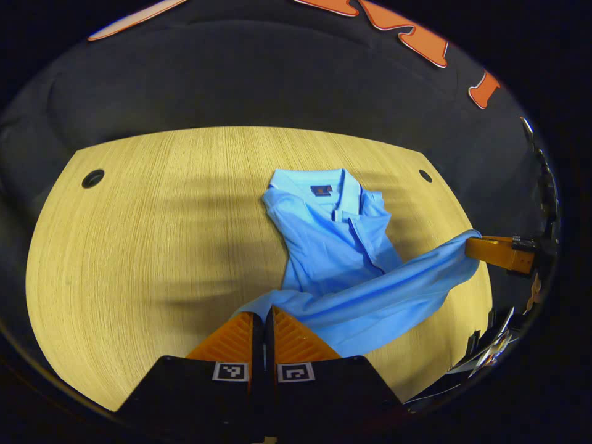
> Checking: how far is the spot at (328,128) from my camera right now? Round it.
approximately 45 centimeters
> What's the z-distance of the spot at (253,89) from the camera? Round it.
approximately 30 centimeters
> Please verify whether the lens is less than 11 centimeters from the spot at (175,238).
nope
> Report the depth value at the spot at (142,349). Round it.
approximately 12 centimeters
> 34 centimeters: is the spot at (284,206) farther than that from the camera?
nope
